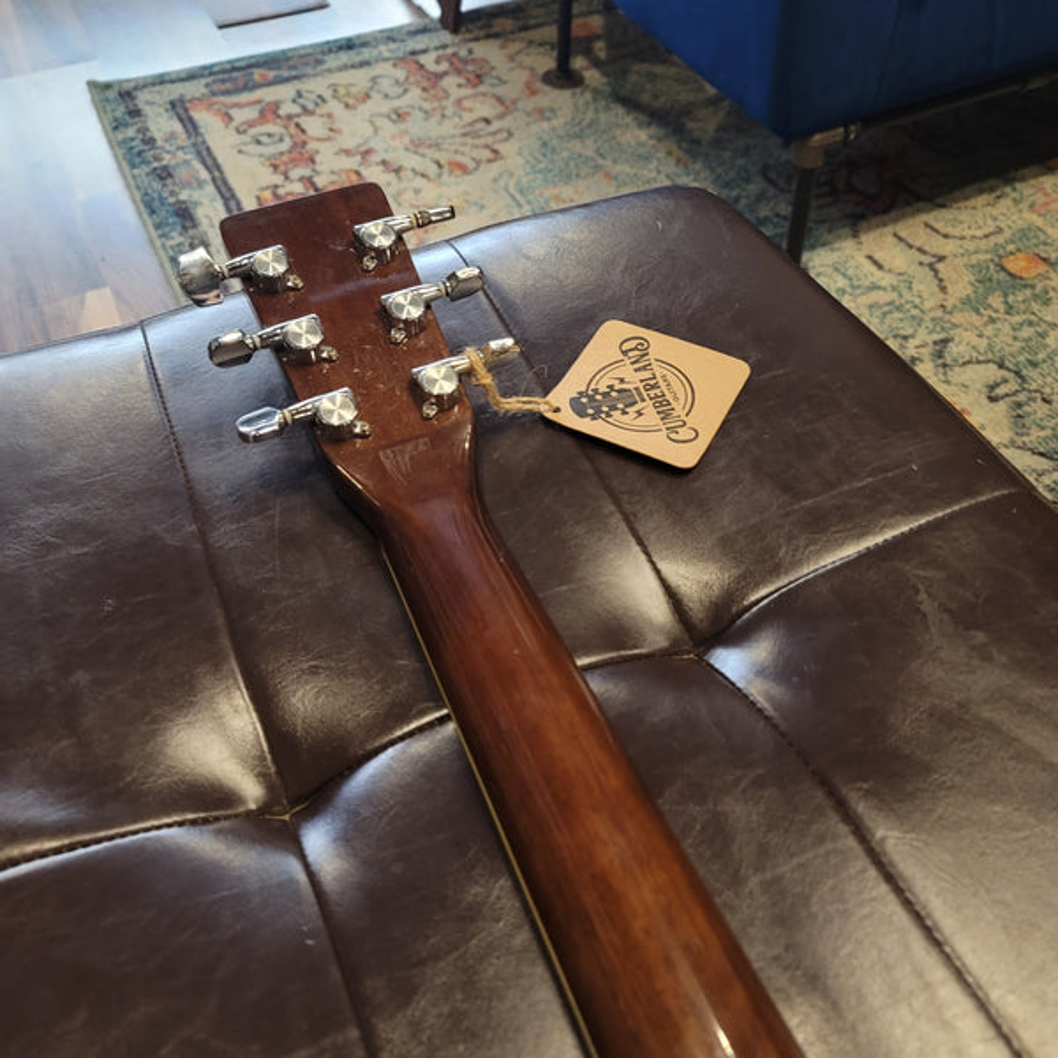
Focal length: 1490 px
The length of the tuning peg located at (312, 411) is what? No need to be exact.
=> ~61 millimeters.
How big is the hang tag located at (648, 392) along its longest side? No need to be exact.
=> ~99 millimeters.
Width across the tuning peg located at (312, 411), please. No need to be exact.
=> ~19 millimeters.
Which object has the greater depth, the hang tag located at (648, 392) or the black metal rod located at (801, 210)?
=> The black metal rod.
